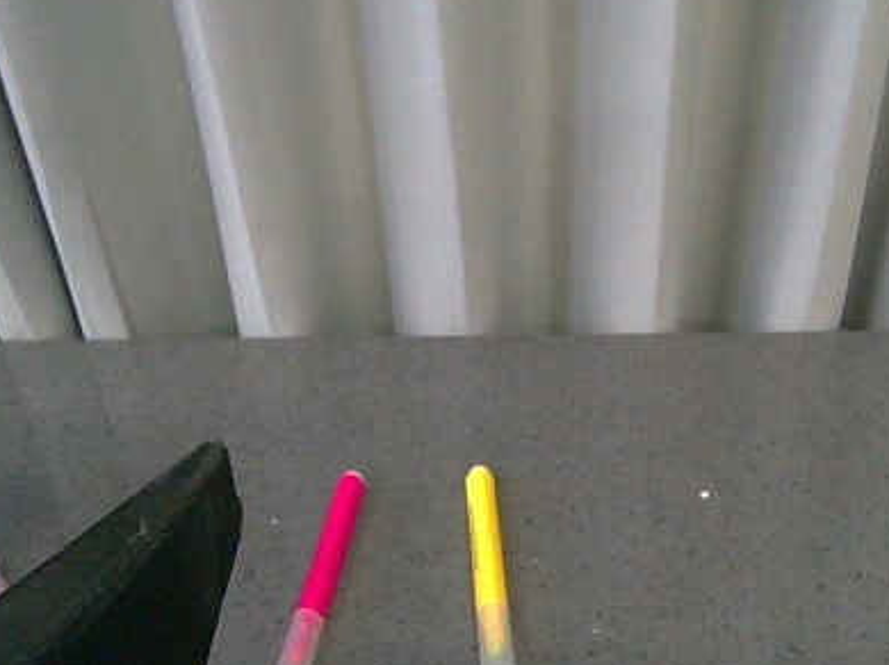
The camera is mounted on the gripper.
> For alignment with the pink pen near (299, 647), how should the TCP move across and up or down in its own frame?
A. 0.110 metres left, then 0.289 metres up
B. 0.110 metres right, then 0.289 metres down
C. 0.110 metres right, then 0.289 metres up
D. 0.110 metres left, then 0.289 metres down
D.
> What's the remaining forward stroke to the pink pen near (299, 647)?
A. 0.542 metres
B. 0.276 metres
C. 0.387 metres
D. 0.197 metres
D.
